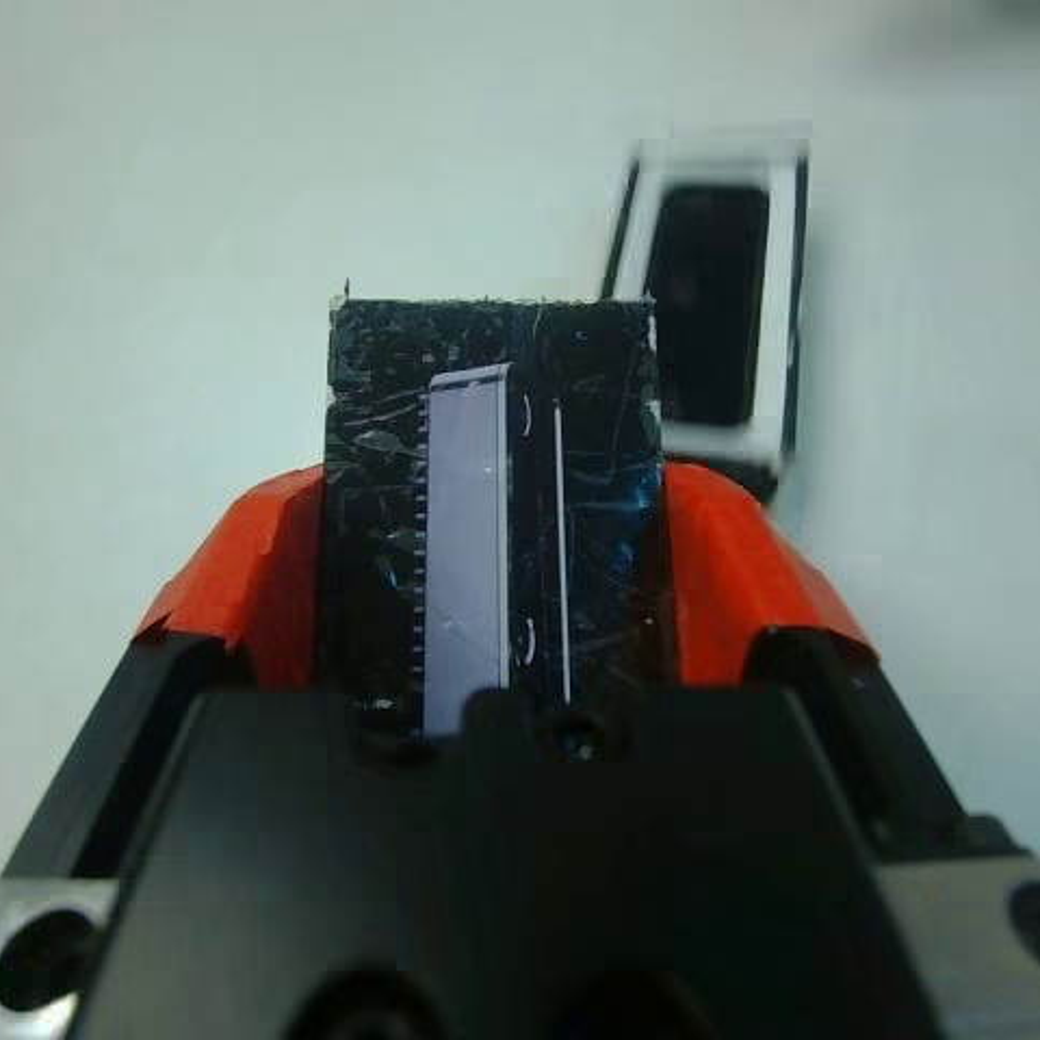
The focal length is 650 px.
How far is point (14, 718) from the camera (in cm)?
15.4
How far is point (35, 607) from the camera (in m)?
0.167
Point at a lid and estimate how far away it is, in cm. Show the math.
Pixel: (486, 486)
Opposite edges: (326, 515), (664, 515)
Apparent span = 664 - 326 = 338 px
True span ≈ 5.5 cm
Depth = focal length · true span / apparent span = 650 · 5.5 / 338 = 10.6 cm
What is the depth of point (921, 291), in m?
0.170
